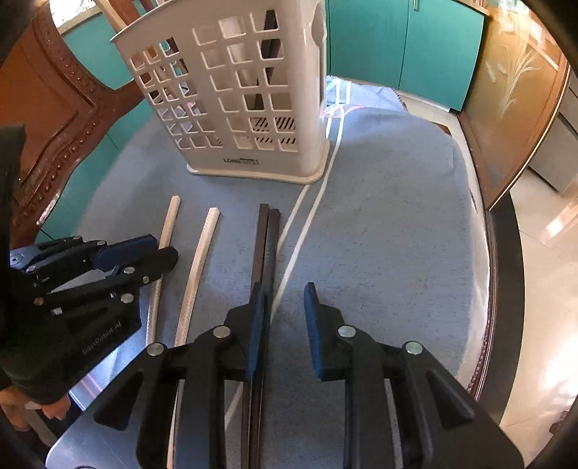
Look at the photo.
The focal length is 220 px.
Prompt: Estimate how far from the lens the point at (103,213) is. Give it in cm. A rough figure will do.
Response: Somewhere near 20 cm.

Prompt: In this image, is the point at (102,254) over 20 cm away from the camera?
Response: No.

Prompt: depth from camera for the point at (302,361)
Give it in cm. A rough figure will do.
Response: It's 12 cm away.

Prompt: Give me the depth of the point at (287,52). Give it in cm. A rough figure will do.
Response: Close to 9 cm.

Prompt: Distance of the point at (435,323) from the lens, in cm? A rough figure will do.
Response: Maybe 12 cm.

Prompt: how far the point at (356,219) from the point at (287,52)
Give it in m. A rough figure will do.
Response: About 0.12 m apart.

